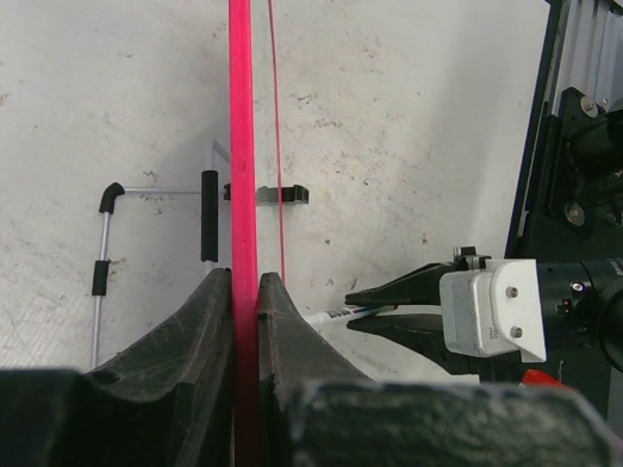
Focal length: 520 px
Tell me the distance from the viewpoint to point column 172, row 30.
A. 455 millimetres
B. 984 millimetres
A
Work out how far point column 23, row 461 is from the camera's viewpoint.
A. 18 millimetres
B. 29 millimetres
B
please estimate depth for point column 416, row 57
A. 1051 millimetres
B. 584 millimetres
B
Are the camera and point column 568, row 322 separated by more than 600 millimetres?
A. No
B. Yes
A
So is point column 63, row 104 further from the camera than 210 millimetres, would you say?
A. Yes
B. No
A
Which of the two, point column 406, row 61 or point column 276, row 331, is further from the camera?
A. point column 406, row 61
B. point column 276, row 331
A
Please compute the straight-line distance between point column 172, row 30 and point column 568, row 322.
A. 391 millimetres
B. 637 millimetres
A
